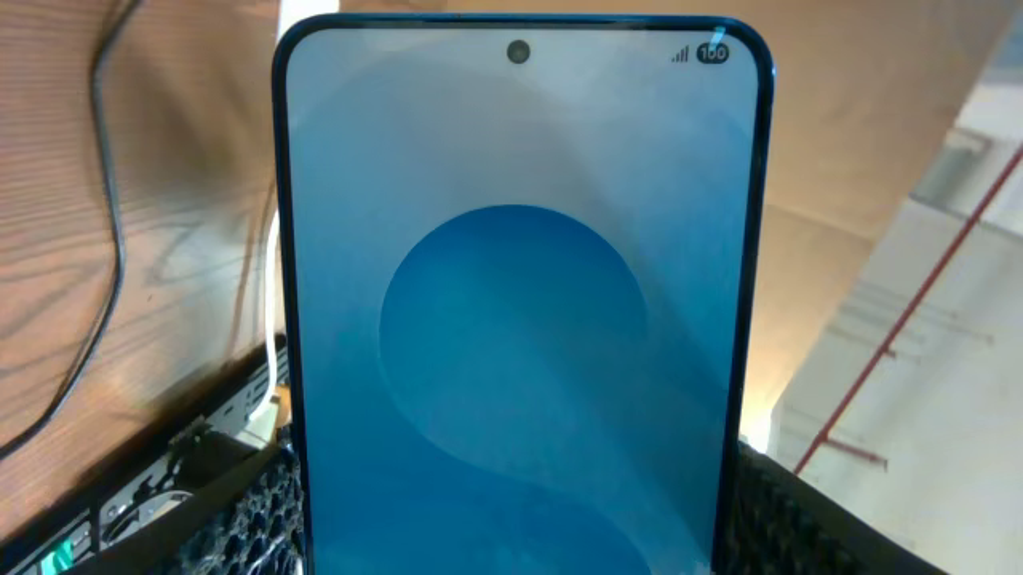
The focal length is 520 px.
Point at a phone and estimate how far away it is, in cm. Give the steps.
Location: (523, 152)
Edge pixels: (285, 294), (752, 294)
Apparent size = 752 - 285 = 467 px
Physical size: about 7.4 cm
Depth = focal length * physical size / apparent size = 520 * 7.4 / 467 = 8.2 cm
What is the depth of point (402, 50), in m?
0.07
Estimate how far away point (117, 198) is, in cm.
35.8
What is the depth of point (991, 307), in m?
2.09
